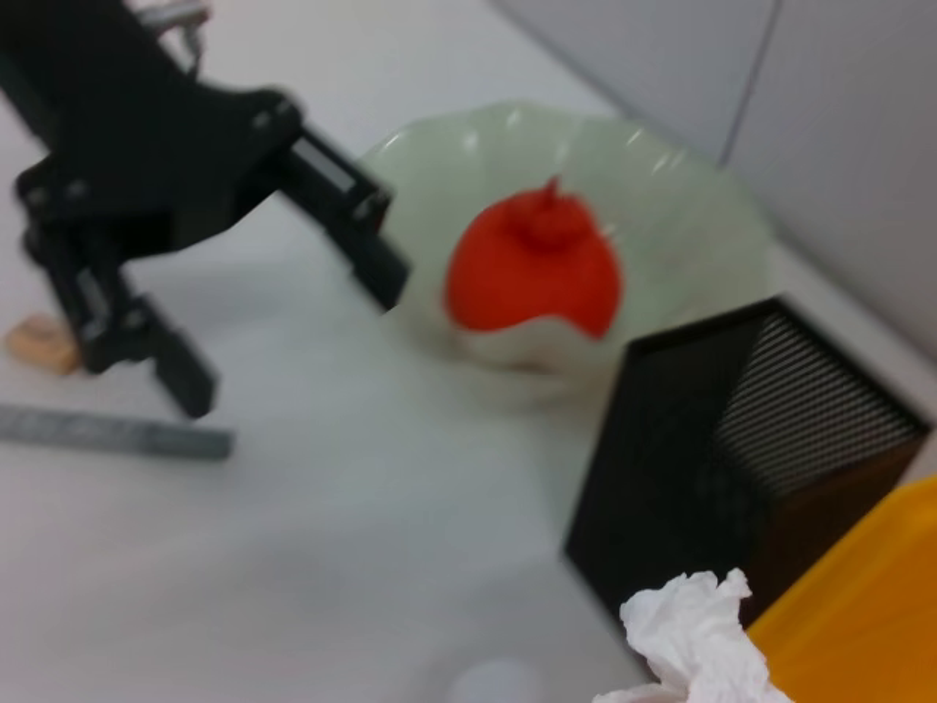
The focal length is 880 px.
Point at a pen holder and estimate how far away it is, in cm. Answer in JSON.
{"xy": [732, 454], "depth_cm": 26.0}
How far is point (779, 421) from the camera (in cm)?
33.0
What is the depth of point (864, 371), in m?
0.30
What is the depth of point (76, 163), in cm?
26.4
